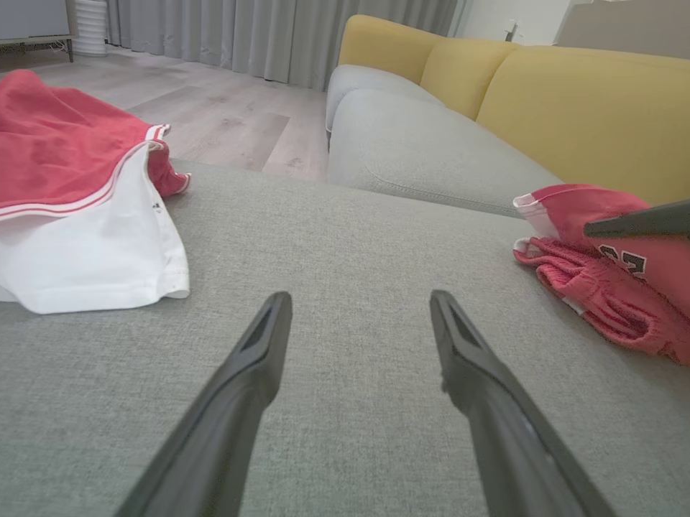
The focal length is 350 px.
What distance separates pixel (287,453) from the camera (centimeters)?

roughly 14.9 centimeters

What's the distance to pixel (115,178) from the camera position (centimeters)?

roughly 25.2 centimeters

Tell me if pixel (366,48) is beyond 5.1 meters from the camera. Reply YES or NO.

NO

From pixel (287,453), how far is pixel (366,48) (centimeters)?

roughly 293.3 centimeters

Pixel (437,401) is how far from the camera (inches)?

roughly 7.2 inches

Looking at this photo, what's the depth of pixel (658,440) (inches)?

roughly 7.4 inches

